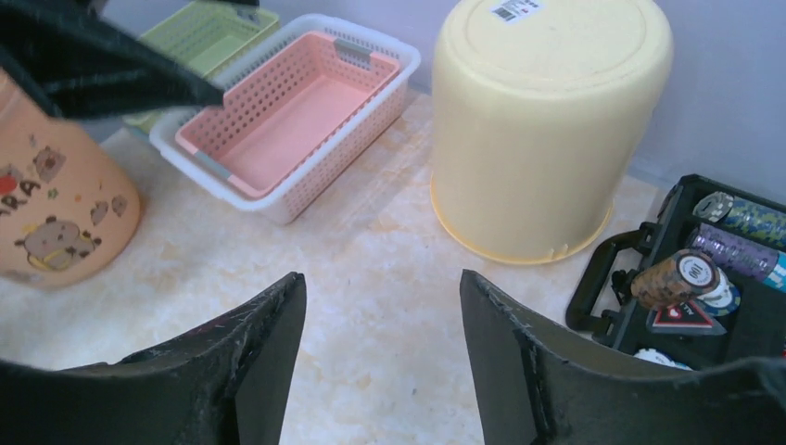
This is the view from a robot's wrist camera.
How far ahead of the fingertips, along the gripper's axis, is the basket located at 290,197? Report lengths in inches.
11.2 in along the approach axis.
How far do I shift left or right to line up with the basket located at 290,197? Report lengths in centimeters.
My estimate is 12.9 cm left.
